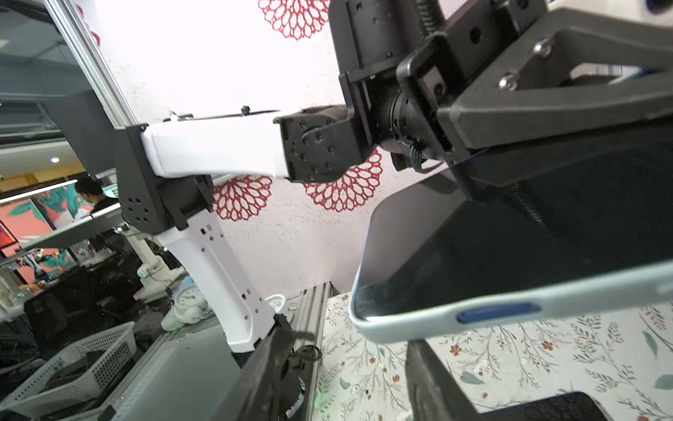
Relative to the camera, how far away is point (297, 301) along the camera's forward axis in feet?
2.486

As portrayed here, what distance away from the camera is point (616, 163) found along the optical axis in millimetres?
85

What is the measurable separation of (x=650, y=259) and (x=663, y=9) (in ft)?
0.327

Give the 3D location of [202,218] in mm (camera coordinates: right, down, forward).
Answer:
(-173, 9, 358)

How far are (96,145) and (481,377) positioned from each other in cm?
99.2

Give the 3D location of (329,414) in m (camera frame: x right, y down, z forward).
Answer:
(-0.010, 0.297, 0.439)

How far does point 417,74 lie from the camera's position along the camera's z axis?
0.404 feet

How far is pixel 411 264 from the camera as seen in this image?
11.0 centimetres

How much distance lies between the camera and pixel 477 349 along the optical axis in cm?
43.0

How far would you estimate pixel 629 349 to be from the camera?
34.6 centimetres

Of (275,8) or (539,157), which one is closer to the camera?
(539,157)

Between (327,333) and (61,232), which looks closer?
(327,333)

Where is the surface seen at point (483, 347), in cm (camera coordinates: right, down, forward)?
(23.2, 20.1, 42.8)

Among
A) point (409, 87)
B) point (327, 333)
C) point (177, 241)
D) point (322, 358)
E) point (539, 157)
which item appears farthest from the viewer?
point (327, 333)

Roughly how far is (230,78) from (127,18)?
244 millimetres

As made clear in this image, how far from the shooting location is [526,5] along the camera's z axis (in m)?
0.111

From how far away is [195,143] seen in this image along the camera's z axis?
280mm

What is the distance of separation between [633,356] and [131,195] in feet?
2.102

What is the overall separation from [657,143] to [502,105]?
0.147 feet

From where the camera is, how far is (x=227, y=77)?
0.617 meters

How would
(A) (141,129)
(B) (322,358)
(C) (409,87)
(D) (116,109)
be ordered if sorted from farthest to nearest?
(D) (116,109) → (B) (322,358) → (A) (141,129) → (C) (409,87)

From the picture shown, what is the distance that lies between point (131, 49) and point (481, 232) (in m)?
0.807

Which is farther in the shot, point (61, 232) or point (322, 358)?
point (61, 232)
